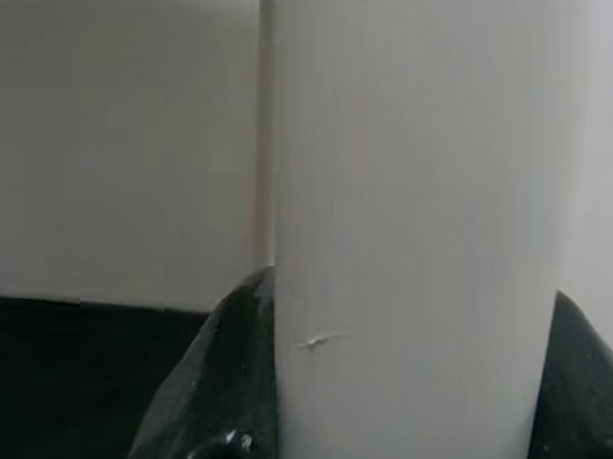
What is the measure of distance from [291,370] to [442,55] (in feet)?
0.127

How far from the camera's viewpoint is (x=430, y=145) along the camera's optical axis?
2.19 inches

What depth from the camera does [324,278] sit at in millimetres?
58

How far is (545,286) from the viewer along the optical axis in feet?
0.205

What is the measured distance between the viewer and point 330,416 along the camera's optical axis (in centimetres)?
6.0

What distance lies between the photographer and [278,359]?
2.55 inches

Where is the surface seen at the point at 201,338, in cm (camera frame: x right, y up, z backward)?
(-1.4, -1.4, -7.1)

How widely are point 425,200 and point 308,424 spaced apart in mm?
29

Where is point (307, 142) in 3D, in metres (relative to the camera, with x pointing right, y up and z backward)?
(0.000, 0.010, -0.058)

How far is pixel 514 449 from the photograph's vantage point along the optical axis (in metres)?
0.061

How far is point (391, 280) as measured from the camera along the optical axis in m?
0.057

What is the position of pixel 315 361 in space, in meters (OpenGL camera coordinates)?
(0.001, -0.015, -0.060)

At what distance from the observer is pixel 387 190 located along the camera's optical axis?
56 millimetres

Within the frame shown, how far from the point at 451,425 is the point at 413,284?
17 millimetres

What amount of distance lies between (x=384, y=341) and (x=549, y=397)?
0.83 inches

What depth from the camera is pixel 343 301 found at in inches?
2.28

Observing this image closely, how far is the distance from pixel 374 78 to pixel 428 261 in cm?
2.0
